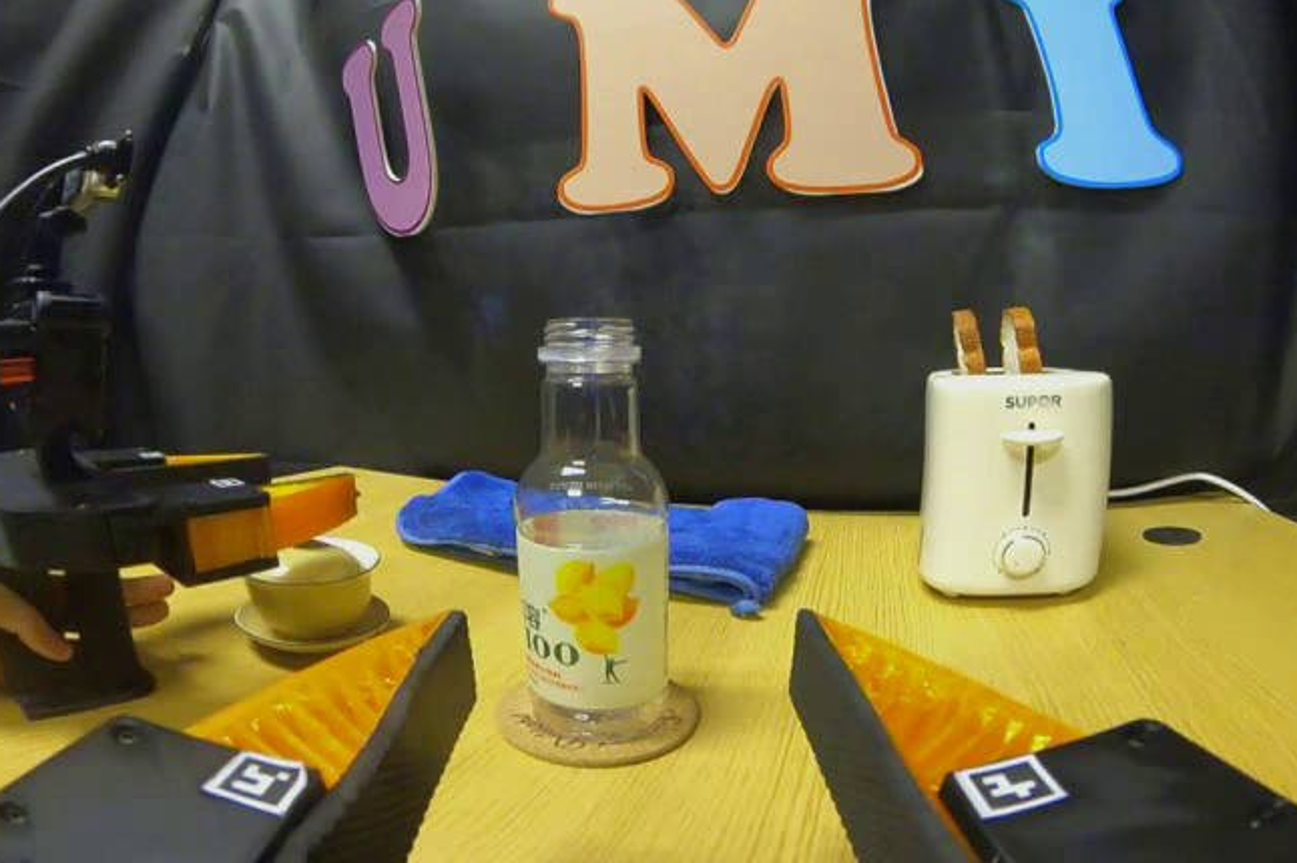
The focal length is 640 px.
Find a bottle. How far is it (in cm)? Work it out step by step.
Pixel: (589, 496)
Opposite edges: (516, 530), (667, 530)
Apparent size = 667 - 516 = 151 px
True size ≈ 6.2 cm
Distance = focal length · true size / apparent size = 640 · 6.2 / 151 = 26.3 cm
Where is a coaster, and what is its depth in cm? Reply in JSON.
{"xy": [571, 751], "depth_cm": 23.8}
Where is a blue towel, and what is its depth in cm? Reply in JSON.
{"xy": [739, 536], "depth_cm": 49.0}
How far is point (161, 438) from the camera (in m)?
0.943
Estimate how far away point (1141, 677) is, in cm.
23.3
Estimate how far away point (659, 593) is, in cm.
25.6
